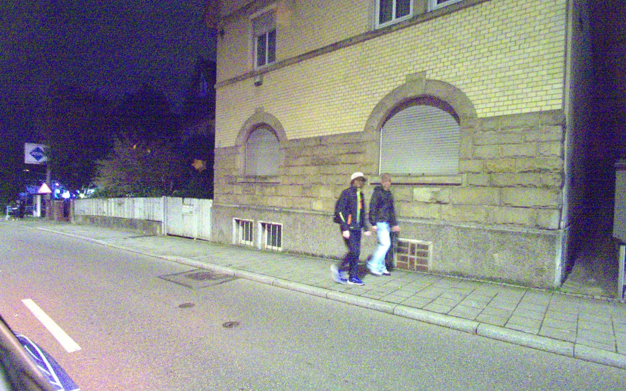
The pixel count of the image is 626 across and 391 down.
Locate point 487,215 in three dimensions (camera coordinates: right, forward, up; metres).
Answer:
(2.90, 5.55, -0.31)

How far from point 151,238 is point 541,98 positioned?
12631mm

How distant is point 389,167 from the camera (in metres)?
7.01

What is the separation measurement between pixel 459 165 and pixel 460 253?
5.04 ft

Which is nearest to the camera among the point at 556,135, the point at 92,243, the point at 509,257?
the point at 556,135

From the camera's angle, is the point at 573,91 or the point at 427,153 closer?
the point at 573,91

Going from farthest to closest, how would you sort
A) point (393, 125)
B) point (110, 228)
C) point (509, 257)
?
1. point (110, 228)
2. point (393, 125)
3. point (509, 257)

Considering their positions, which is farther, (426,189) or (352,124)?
(352,124)

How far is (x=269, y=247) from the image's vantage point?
9408 millimetres

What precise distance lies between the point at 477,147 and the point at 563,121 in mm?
1210

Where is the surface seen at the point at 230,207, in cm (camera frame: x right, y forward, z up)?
(-254, 1021, -35)

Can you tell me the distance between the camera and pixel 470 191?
576 cm

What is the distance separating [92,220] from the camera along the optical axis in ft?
61.4

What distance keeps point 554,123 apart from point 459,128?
1.46 metres

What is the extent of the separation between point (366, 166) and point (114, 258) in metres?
6.92

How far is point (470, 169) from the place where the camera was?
5765mm

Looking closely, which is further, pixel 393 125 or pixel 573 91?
pixel 393 125

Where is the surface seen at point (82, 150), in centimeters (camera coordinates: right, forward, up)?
(-1880, 2693, 354)

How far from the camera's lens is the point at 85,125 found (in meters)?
28.1

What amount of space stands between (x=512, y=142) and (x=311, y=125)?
4.34 meters

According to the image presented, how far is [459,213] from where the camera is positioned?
19.2ft

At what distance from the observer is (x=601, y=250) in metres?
7.84

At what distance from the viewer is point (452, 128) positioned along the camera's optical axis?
6.21 meters
